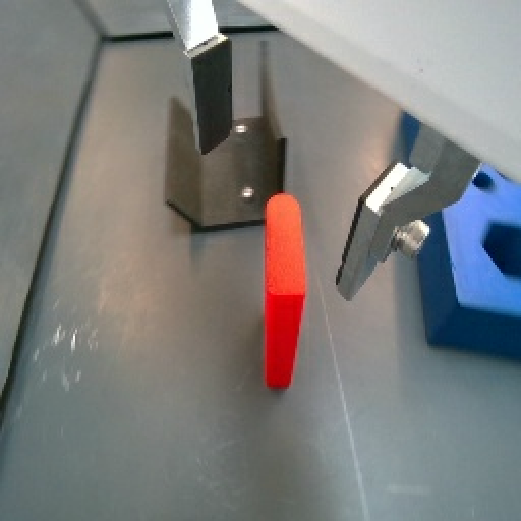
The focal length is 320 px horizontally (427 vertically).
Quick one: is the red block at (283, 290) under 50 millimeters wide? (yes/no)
Yes.
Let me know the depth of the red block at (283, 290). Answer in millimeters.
159
